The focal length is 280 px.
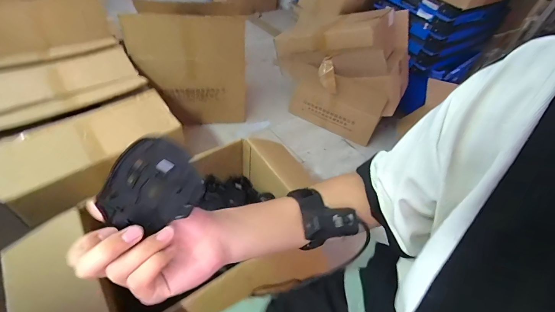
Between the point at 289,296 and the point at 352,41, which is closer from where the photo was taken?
the point at 289,296

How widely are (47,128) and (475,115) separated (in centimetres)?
103.6

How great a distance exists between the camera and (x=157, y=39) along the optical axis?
3.796 feet

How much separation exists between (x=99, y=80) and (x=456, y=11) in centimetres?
167.3

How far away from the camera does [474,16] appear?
1475 millimetres

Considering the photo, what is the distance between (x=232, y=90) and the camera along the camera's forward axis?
55.62 inches

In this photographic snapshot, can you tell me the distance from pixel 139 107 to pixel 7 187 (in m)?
0.40

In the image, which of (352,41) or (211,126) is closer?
(352,41)

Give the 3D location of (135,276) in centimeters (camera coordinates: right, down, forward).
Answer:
(-11.6, 9.9, 23.0)

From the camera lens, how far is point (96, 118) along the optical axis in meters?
0.87

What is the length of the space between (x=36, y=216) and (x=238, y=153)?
61.3 cm

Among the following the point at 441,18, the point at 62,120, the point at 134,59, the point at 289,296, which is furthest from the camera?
the point at 441,18

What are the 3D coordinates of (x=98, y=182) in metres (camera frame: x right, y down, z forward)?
(-0.528, 0.078, 0.825)

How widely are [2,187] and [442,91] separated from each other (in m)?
1.86

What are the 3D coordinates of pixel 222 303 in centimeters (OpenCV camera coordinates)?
(-13.2, 35.4, 67.3)

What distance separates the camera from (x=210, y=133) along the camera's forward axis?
149.7 cm

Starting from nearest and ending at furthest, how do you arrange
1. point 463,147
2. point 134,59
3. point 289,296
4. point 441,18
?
point 463,147, point 289,296, point 134,59, point 441,18

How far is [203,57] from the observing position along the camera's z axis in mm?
1240

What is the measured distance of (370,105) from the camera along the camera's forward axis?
4.584 feet

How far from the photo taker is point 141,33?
1138mm

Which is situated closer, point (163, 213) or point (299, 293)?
point (163, 213)

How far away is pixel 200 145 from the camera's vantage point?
147.9 centimetres

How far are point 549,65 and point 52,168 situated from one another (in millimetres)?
990
